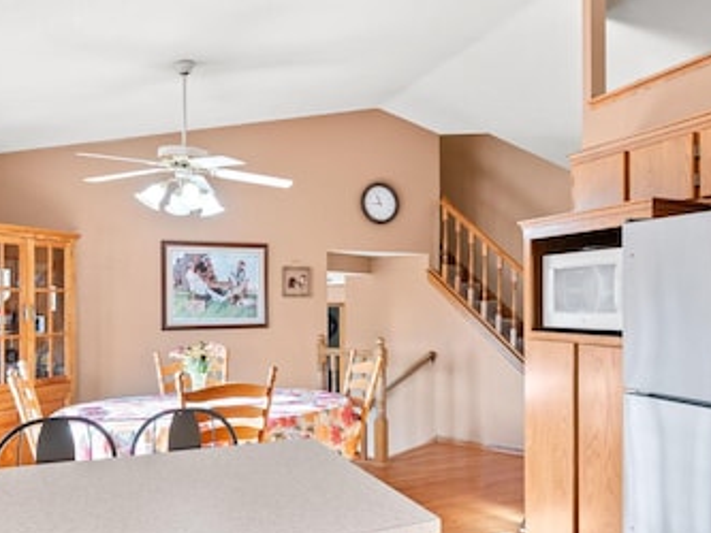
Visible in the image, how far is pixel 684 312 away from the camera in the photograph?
6.22 feet

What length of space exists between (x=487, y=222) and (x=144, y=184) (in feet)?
12.2

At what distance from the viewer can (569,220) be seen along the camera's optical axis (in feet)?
8.75

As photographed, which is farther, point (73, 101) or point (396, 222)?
point (396, 222)

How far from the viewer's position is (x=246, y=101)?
5091 millimetres

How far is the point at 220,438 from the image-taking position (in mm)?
3483

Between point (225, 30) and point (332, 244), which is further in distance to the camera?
point (332, 244)

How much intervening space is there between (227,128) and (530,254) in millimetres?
3703

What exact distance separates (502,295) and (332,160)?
2.27m

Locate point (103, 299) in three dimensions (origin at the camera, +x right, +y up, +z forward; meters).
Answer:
(-2.02, -0.28, 5.54)

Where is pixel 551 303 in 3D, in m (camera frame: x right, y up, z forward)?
(0.85, -0.16, 2.83)

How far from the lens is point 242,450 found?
6.49 ft

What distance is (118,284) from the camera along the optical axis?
5.59 meters

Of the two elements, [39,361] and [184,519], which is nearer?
[184,519]

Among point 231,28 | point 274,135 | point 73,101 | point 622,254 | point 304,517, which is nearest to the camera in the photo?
point 304,517

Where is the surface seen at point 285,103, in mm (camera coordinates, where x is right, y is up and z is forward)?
(-540, 1270, 5381)

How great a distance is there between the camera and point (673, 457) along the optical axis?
1.91m

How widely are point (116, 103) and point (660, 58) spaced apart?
3.44 metres

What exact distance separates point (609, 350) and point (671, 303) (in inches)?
20.8

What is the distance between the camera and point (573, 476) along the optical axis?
8.47 feet

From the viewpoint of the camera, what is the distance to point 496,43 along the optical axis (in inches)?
172

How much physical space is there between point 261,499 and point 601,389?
152 cm

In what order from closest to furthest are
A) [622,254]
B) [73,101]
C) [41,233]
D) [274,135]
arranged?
[622,254], [73,101], [41,233], [274,135]
